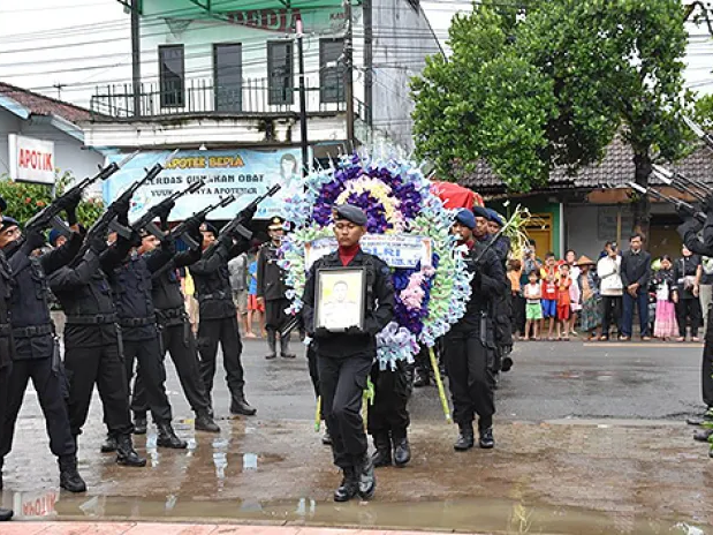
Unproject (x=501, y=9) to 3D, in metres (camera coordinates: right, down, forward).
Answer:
(3.42, -6.07, 20.43)

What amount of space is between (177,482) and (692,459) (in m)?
4.17

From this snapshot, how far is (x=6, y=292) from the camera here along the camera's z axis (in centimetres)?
619

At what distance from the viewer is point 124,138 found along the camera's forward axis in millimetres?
22658

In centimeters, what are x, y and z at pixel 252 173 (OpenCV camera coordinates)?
(-261, -236, 2191)

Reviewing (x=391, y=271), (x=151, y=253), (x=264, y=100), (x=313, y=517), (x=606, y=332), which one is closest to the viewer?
(x=313, y=517)

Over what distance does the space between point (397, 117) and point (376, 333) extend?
848 inches

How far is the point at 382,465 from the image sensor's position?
7.07 meters

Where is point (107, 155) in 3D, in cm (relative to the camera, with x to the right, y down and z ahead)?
(-662, -299, 2325)

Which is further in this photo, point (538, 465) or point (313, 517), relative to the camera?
point (538, 465)

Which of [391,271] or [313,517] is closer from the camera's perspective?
[313,517]

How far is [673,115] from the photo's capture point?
60.4 feet

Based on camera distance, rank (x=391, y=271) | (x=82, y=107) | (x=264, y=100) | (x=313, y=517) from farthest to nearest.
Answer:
(x=82, y=107) > (x=264, y=100) > (x=391, y=271) > (x=313, y=517)

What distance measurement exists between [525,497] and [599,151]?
15310mm

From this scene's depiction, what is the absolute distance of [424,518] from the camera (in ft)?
18.5

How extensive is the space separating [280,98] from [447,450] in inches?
629

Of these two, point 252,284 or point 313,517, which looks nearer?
point 313,517

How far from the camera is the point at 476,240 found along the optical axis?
7857mm

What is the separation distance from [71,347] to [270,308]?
6772 mm

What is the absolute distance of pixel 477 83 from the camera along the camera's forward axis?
1885 cm

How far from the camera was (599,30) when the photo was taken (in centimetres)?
1785

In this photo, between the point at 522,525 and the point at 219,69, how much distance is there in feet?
63.4

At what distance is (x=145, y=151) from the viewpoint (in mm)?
22570
